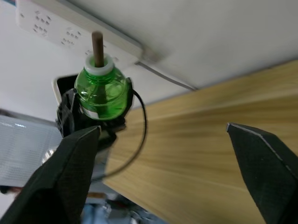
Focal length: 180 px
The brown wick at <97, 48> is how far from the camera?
~123 millimeters

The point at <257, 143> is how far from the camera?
~76 millimeters

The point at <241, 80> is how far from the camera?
~327 millimeters

